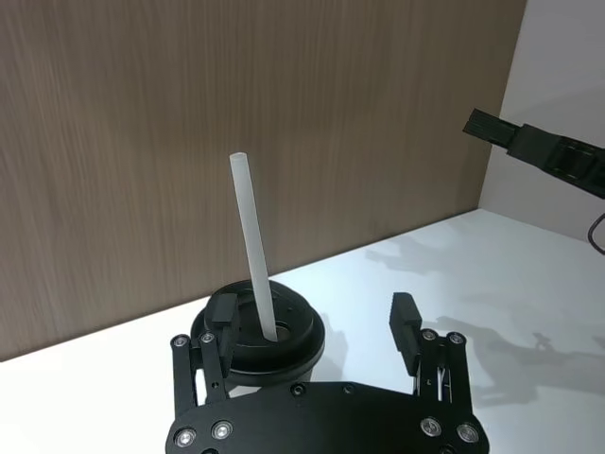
Please compare the spot at (89, 258) and the spot at (434, 99) and say which is nearer to the camera. The closer one is the spot at (89, 258).
I need the actual distance from the spot at (89, 258) to the spot at (394, 396), not the on-screen one. About 32.3 cm.
Seen from the camera, which is farther off, the spot at (506, 132) or the spot at (43, 367)? Farther: the spot at (43, 367)
How far is the spot at (394, 396) from me, looking through this camera? Looks like 13.4 cm.
